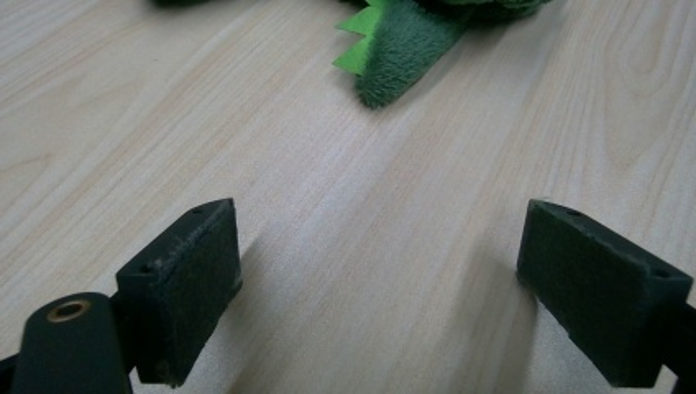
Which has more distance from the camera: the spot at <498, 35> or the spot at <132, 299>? It would be the spot at <498, 35>.
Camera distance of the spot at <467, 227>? That's 11.0 centimeters.
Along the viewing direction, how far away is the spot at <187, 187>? That's 11.6 centimeters.
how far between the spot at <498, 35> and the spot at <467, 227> They're about 9.3 centimeters apart.
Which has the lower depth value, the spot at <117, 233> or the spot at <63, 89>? the spot at <117, 233>
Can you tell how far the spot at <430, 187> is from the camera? Its depth is about 11.6 centimeters.
